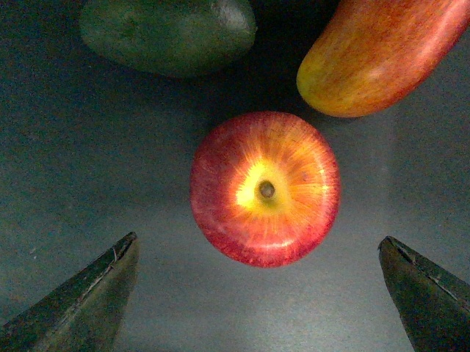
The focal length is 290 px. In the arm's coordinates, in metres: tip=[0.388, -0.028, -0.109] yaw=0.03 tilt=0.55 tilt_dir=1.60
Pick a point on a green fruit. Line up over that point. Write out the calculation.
Green fruit: pixel (173, 38)
Going straight down, the gripper lands at: (252, 231)
Gap right in the image ~ -0.039 m
Gap up in the image ~ 0.094 m
Image right, in the arm's axes = (cos(yaw), sin(yaw)) = (cos(0.03), sin(0.03)) = (1.000, 0.030)
Image up, in the arm's axes = (-sin(yaw), cos(yaw)) = (-0.030, 1.000)
Move = gap right * image right + gap up * image up = -0.039 * (1.000, 0.030) + 0.094 * (-0.030, 1.000) = (-0.042, 0.093) m
Goal = tip + move = (0.388, -0.028) + (-0.042, 0.093) = (0.346, 0.065) m
Length of the move = sqrt((-0.042)**2 + 0.093**2) = 0.102 m
Lined up before moving (within 0.02 m)? 0.102 >= 0.02, so no
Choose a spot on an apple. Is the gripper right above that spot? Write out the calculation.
Apple: pixel (265, 190)
Going straight down, the gripper lands at: (252, 231)
Gap right in the image ~ 0.006 m
Gap up in the image ~ 0.019 m
Image right, in the arm's axes = (cos(yaw), sin(yaw)) = (cos(0.03), sin(0.03)) = (1.000, 0.030)
Image up, in the arm's axes = (-sin(yaw), cos(yaw)) = (-0.030, 1.000)
Move = gap right * image right + gap up * image up = 0.006 * (1.000, 0.030) + 0.019 * (-0.030, 1.000) = (0.005, 0.019) m
Goal = tip + move = (0.388, -0.028) + (0.005, 0.019) = (0.393, -0.009) m
Length of the move = sqrt(0.005**2 + 0.019**2) = 0.01965 m
Lined up (within 0.02 m)? 0.01965 < 0.02, so yes
